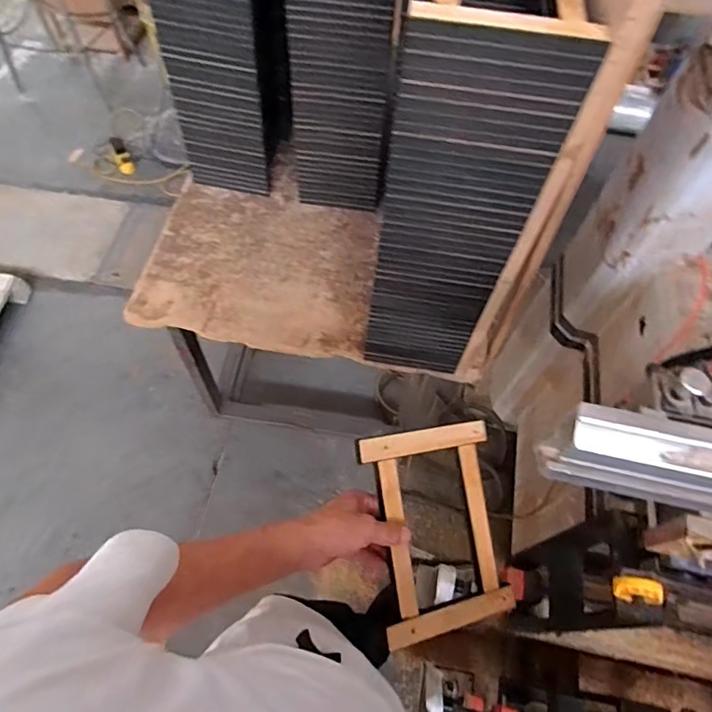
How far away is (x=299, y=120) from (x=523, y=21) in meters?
0.679

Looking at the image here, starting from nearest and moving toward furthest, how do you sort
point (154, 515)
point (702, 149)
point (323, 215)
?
point (702, 149), point (323, 215), point (154, 515)

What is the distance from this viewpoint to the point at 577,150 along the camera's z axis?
0.565 metres

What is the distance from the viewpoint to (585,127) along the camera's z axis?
21.23 inches

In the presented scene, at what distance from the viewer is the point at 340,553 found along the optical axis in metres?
0.537

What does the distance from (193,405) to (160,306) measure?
79.8 centimetres

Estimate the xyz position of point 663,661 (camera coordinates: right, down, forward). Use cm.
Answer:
(57.8, 57.4, 94.9)

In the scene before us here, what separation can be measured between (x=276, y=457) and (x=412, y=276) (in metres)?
1.118

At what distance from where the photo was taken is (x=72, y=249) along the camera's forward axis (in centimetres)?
210.1

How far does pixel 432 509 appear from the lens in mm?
1589

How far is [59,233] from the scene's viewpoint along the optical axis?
6.975ft

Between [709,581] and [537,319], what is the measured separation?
0.930 meters

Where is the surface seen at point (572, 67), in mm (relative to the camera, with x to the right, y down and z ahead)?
(206, -276, 486)

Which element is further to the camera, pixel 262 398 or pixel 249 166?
pixel 262 398

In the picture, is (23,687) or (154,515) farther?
(154,515)

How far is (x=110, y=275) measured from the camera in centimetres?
203.4

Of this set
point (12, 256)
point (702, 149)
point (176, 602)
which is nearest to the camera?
point (176, 602)

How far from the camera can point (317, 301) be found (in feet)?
3.627

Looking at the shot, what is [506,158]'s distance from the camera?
1.887 ft

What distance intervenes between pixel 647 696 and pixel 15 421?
2163 mm

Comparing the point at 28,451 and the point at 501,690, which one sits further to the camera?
the point at 28,451

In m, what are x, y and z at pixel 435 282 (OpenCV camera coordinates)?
(0.125, -0.115, 0.800)

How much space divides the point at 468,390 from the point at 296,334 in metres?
1.015
